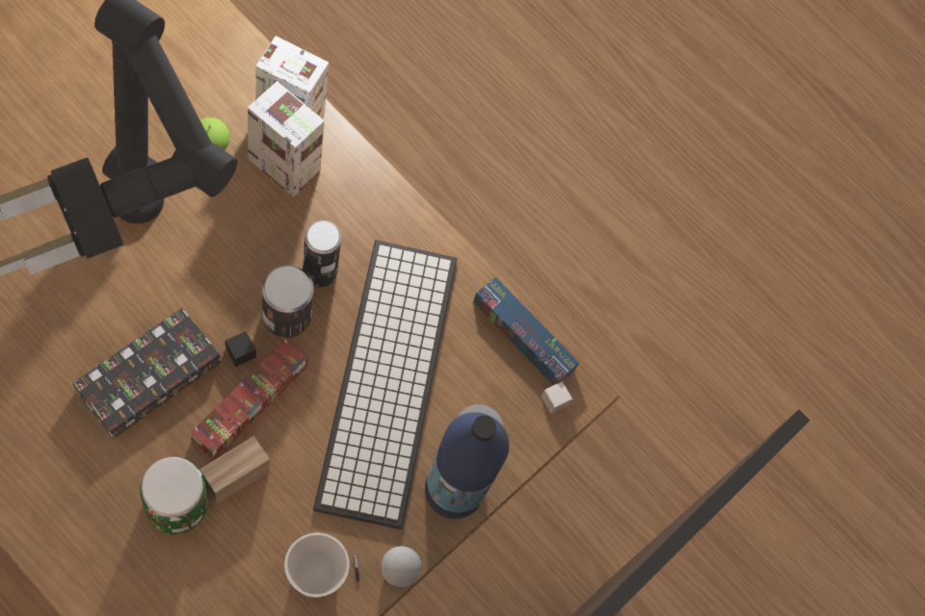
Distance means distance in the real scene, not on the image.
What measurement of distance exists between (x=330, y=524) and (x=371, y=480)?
85mm

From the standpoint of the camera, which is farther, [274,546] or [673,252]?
[673,252]

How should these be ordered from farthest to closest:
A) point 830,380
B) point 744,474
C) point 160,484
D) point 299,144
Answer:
point 830,380 > point 299,144 > point 160,484 > point 744,474

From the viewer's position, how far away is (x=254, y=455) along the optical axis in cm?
202.3

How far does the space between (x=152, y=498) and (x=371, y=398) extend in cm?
36.0

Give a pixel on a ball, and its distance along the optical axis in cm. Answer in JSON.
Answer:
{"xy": [401, 566], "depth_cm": 199.8}

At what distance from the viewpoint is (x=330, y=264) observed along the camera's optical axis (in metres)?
2.119

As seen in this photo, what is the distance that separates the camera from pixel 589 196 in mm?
3180

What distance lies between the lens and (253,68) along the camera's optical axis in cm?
232.3

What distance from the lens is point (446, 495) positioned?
6.535 feet

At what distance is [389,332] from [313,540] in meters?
0.347

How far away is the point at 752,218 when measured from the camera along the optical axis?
10.539 feet

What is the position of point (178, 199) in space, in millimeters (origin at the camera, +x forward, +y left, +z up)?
(2221, 436, 167)

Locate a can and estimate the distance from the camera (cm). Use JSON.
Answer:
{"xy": [322, 252], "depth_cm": 207.6}

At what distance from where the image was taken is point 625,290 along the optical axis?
3.107m

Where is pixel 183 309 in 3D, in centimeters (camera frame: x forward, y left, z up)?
(211.4, 40.8, -0.2)

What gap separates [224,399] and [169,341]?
0.393ft

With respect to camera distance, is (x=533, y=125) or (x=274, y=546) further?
(x=533, y=125)

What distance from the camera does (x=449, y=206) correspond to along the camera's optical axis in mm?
3128
